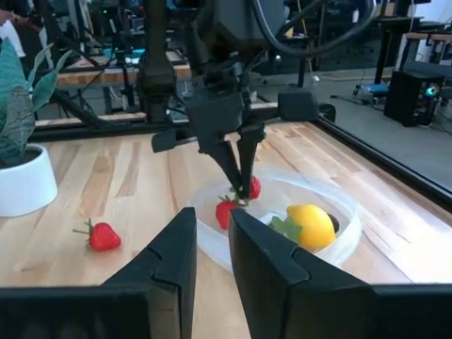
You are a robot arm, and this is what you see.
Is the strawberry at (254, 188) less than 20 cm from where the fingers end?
no
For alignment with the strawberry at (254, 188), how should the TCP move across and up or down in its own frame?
right: 6.6 cm, down: 9.7 cm
